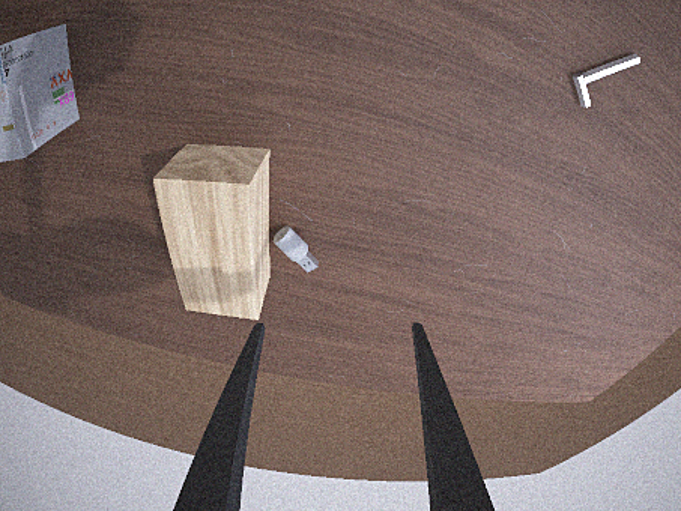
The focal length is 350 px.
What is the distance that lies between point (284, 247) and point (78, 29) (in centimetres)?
17.5

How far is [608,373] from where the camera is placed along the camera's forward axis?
309 millimetres

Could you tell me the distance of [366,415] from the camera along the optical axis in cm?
239.4

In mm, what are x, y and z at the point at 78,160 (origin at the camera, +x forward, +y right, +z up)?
(169, -165, 62)

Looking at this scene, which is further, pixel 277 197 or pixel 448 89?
pixel 277 197

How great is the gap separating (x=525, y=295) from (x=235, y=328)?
0.744ft

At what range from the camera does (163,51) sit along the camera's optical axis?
133mm

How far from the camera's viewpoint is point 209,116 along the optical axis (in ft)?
0.513

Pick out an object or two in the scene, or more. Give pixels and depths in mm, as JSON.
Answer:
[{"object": "hex key", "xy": [600, 72], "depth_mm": 117}, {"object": "block", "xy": [218, 227], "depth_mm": 154}, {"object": "plug", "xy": [295, 248], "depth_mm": 194}]

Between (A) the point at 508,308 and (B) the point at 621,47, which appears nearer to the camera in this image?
(B) the point at 621,47

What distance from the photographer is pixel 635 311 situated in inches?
9.25

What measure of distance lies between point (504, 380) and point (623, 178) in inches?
9.32

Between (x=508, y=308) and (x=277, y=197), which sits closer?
(x=277, y=197)

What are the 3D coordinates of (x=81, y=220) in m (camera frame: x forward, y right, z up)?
(0.200, -0.186, 0.028)

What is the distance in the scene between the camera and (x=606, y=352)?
10.96 inches

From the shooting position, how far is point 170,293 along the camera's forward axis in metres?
0.244

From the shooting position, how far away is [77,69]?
0.133 meters

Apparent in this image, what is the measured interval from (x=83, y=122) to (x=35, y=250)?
151 mm
